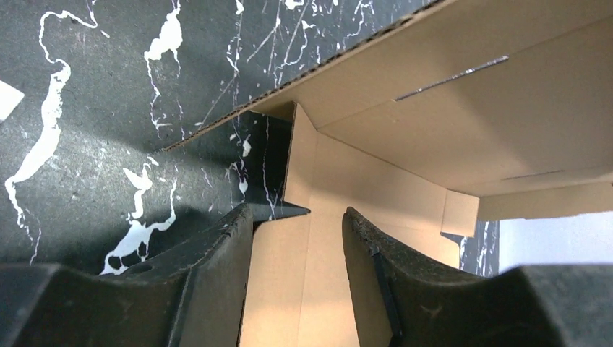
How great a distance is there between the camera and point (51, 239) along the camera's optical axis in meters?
0.115

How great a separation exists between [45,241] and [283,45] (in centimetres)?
16.6

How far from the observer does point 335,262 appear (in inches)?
9.40

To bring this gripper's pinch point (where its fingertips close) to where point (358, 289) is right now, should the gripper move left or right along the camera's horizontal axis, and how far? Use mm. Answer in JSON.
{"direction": "right", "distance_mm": 22}

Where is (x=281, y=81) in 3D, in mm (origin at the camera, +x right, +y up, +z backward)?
(-13, 62, -204)

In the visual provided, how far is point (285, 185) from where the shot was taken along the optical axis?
181 mm

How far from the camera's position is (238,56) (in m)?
0.180

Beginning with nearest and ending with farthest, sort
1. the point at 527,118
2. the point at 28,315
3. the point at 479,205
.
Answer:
1. the point at 28,315
2. the point at 527,118
3. the point at 479,205

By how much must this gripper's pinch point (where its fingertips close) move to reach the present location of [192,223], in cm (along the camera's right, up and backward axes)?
(-5.2, -0.6, -0.7)

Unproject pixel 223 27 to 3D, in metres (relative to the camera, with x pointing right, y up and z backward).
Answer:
(-0.043, 0.083, -0.173)

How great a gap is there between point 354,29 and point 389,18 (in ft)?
0.240

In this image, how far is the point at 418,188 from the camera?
339 mm

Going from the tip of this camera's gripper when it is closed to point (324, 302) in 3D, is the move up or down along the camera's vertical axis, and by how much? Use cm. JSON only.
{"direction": "down", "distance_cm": 7.4}

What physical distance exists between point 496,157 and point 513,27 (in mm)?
180

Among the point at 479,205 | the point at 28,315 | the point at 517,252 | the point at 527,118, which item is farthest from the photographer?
the point at 517,252

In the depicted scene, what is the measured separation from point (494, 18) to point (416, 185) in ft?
0.771

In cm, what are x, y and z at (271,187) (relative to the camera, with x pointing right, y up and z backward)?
(-1.8, -0.7, -19.6)

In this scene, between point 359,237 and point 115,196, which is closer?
point 359,237

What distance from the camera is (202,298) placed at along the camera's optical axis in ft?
0.242

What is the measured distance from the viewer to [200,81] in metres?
0.162

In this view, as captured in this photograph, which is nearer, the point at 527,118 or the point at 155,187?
the point at 155,187

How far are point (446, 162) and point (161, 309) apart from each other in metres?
0.288

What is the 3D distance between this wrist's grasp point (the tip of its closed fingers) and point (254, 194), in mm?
45

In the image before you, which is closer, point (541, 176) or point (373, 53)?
point (373, 53)

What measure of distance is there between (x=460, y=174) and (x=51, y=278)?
35.5 centimetres

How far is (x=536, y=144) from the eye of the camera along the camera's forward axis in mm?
241

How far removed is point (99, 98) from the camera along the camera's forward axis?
12.8 cm
